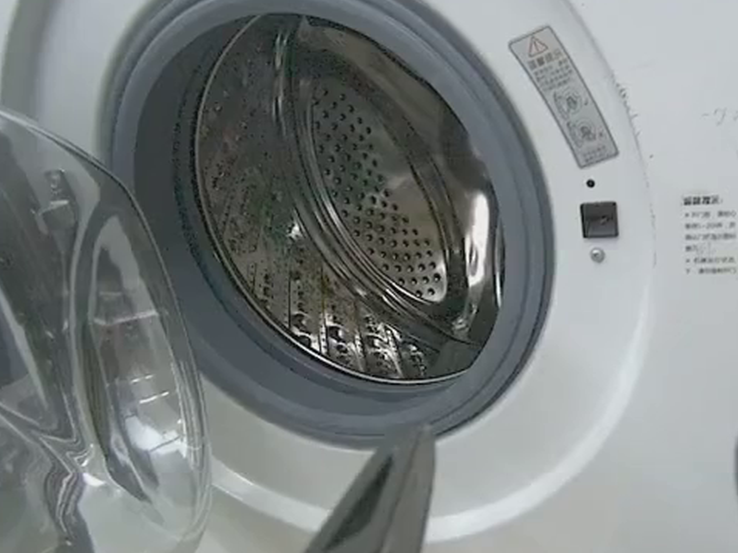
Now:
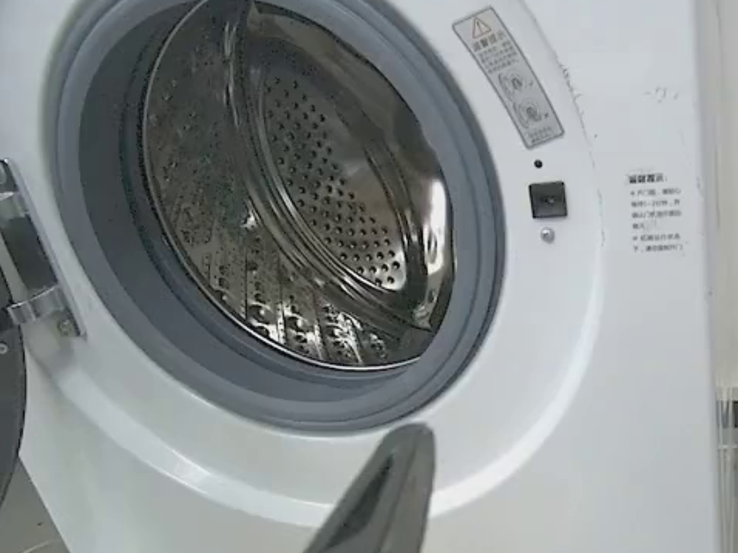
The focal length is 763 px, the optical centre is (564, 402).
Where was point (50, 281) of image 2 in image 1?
[108, 285]
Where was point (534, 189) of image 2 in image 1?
[586, 208]
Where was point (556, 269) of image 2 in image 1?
[605, 289]
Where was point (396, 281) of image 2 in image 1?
[436, 293]
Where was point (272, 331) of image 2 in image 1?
[314, 340]
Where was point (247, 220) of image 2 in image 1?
[292, 230]
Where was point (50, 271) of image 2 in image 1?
[108, 275]
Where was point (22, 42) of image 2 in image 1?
[82, 53]
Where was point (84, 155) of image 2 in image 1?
[138, 165]
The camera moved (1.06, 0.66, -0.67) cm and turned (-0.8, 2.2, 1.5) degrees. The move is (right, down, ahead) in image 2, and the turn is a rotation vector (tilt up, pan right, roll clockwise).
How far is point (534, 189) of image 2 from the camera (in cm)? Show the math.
Same point in image 1: (586, 208)
Lens distortion: small
Without the rotation = (586, 208) rotated by (0.8, -2.2, -1.5) degrees = (551, 197)
Disparity in x = 551 − 534 = 17 px
Pixels from centre = 551 − 564 = -13 px
Depth = (focal length × move right − pixels from centre × move ahead) / disparity = (763 × 1.06 − (-13) × (-0.67)) / 17 = (808.78 − 8.71) / 17 = 800.07 / 17 = 47.1 cm
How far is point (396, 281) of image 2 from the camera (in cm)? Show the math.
Same point in image 1: (436, 293)
Lens distortion: small
Without the rotation = (436, 293) rotated by (0.8, -2.2, -1.5) degrees = (402, 285)
Disparity in x = 402 − 396 = 6 px, too small to triangulate
Depth ≈ 91.7 cm
